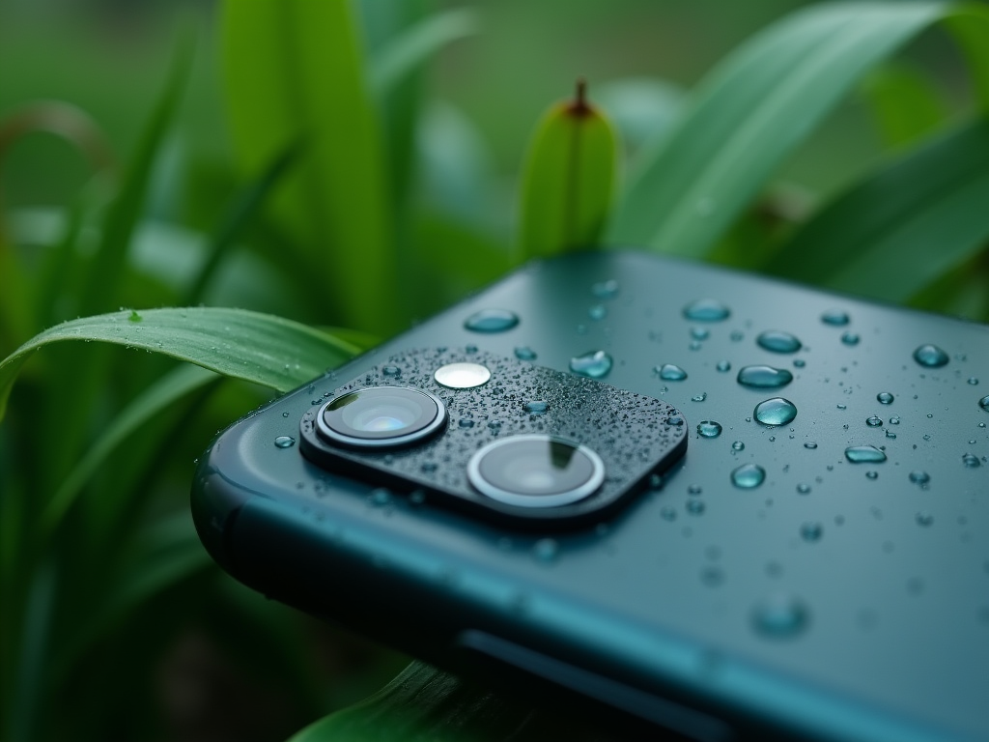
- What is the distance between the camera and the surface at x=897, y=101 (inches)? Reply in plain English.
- In this image, the depth of the surface at x=897, y=101 is roughly 11.2 inches.
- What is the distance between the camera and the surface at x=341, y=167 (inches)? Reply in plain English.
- In this image, the depth of the surface at x=341, y=167 is roughly 9.6 inches.
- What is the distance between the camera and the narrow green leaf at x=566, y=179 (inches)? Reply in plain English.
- In this image, the depth of the narrow green leaf at x=566, y=179 is roughly 8.8 inches.
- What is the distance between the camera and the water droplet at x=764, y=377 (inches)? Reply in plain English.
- In this image, the depth of the water droplet at x=764, y=377 is roughly 7.1 inches.
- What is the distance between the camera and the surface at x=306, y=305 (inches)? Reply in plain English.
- In this image, the depth of the surface at x=306, y=305 is roughly 10.6 inches.
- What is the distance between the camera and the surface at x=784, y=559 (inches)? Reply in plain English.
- In this image, the depth of the surface at x=784, y=559 is roughly 5.9 inches.
